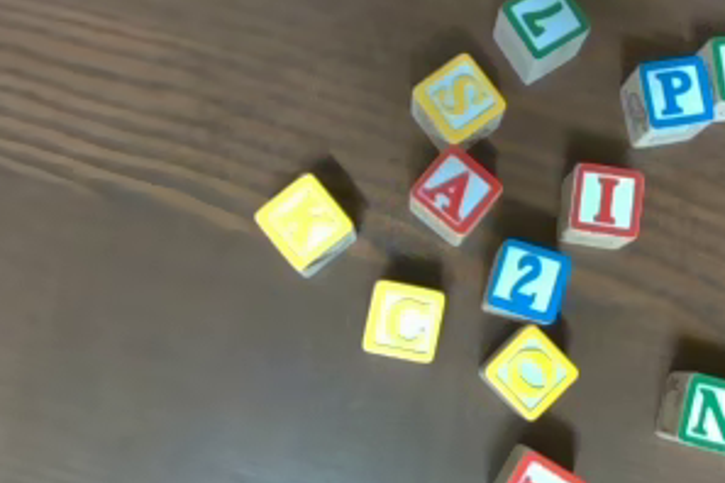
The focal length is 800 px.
- Is the claim 'the blue-lettered cube @ [526, 284] is not on the right side of the photo' correct?
= no
- Is the blue-lettered cube @ [526, 284]'s pixel column index in the image lower than the yellow block @ [406, 306]'s?
= no
